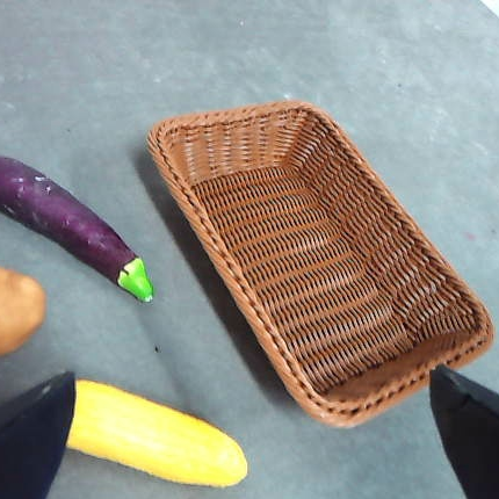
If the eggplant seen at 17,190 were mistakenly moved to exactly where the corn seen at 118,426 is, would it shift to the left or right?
Right.
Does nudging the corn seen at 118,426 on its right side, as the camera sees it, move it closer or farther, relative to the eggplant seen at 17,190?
Closer.
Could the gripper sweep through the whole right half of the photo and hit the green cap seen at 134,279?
No.
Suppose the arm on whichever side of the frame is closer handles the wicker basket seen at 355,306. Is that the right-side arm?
Yes.
